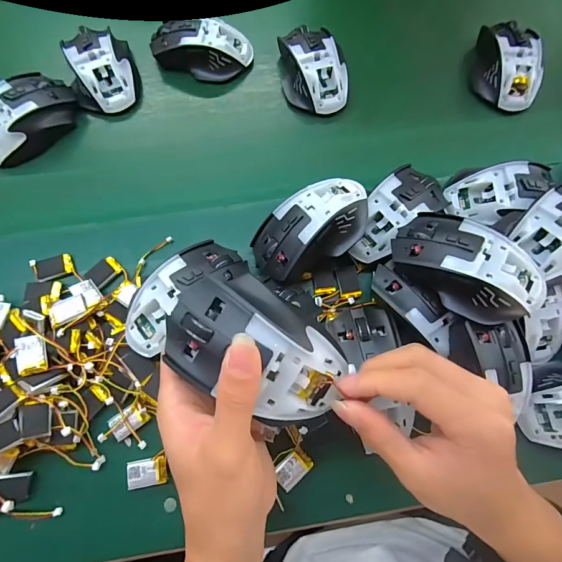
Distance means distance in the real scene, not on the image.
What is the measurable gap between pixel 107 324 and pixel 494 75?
1.627ft

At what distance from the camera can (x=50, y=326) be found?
30.9 centimetres

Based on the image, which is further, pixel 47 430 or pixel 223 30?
pixel 223 30

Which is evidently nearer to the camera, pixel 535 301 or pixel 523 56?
pixel 535 301

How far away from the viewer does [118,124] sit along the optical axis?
41.4cm

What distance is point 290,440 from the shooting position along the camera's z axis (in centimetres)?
30.1

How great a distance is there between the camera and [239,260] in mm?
322

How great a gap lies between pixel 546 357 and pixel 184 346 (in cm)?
31.8

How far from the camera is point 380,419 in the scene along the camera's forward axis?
0.203 meters

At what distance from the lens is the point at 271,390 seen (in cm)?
20.5

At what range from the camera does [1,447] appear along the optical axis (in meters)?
0.274

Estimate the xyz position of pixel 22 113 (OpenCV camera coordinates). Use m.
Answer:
(-0.272, -0.176, 0.374)

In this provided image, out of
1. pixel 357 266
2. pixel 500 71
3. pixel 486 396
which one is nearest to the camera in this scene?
pixel 486 396

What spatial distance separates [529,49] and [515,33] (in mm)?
26

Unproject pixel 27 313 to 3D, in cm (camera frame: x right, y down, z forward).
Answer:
(-21.9, 2.8, 30.8)

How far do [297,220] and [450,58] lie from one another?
1.080ft

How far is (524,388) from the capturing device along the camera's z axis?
277mm

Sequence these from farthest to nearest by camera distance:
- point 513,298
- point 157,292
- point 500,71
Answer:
point 500,71 → point 157,292 → point 513,298

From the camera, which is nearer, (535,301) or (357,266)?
(535,301)

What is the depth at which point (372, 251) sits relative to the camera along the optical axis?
33.6cm

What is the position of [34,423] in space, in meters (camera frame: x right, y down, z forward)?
(-0.195, 0.113, 0.282)

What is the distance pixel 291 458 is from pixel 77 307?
225mm

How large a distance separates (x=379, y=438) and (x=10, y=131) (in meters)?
0.448
